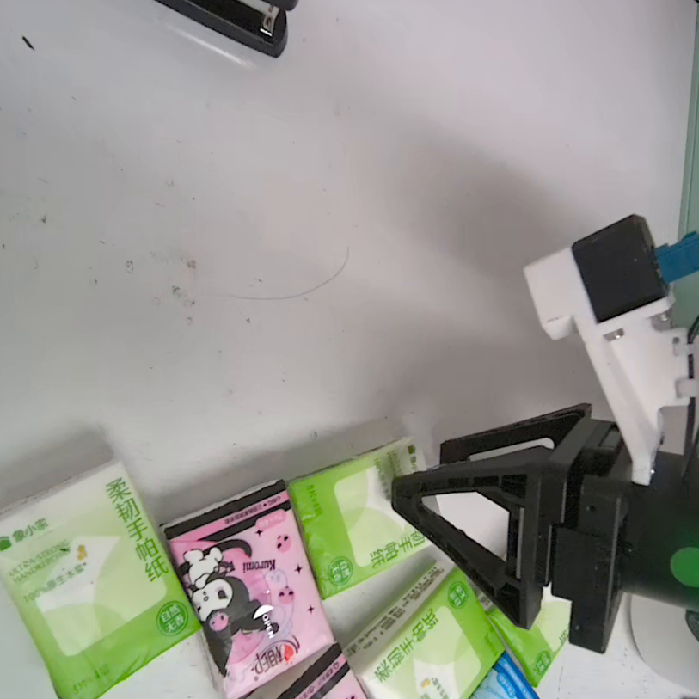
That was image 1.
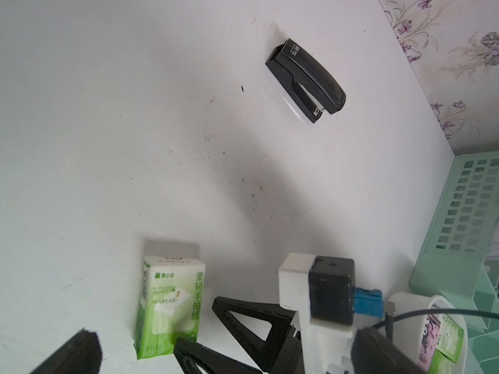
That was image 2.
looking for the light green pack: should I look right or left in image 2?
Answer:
left
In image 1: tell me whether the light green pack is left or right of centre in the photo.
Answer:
left
